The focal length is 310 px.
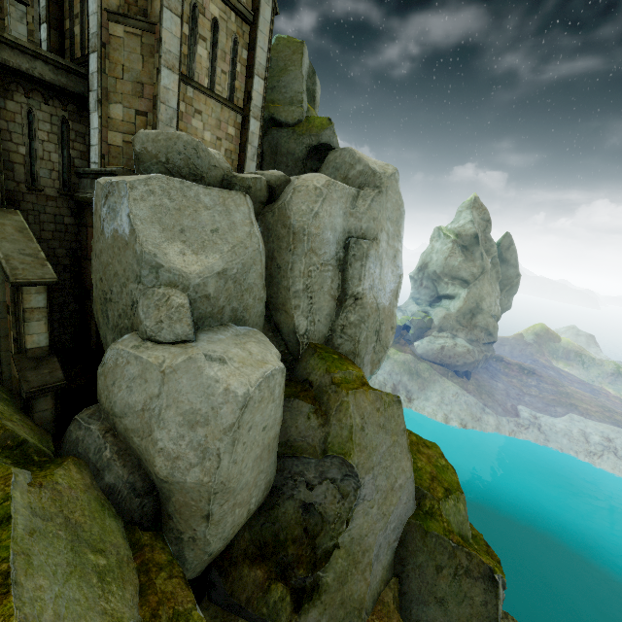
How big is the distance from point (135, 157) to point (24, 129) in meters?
3.48

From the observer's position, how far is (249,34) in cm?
1326

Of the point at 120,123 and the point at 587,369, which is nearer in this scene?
the point at 120,123

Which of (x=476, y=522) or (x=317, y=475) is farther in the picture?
(x=476, y=522)

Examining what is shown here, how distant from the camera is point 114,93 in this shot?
10469 millimetres

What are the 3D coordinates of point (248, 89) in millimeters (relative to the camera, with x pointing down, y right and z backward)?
(-9670, -2742, -13602)

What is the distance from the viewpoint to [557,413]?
44000 mm

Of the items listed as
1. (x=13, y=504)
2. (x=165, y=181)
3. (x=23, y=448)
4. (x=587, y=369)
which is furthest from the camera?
(x=587, y=369)

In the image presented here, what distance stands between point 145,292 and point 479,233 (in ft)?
201

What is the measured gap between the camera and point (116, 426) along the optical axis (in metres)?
7.82

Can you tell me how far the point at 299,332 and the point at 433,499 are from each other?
27.8 feet

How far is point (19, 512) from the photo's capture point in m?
5.01

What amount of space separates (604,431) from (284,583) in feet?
165

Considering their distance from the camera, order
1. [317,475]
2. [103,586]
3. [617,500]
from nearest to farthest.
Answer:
[103,586], [317,475], [617,500]

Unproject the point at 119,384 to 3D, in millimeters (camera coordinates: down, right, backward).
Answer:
(1818, -4757, -7707)

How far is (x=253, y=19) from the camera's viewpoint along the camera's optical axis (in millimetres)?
13062

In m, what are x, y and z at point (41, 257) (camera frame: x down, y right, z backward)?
(-1.52, -7.62, -8.79)

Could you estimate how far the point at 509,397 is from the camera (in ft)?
152

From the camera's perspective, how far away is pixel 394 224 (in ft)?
51.2

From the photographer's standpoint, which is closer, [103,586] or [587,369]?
[103,586]

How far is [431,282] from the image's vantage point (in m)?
58.2

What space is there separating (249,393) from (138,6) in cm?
1309

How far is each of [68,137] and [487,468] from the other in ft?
150
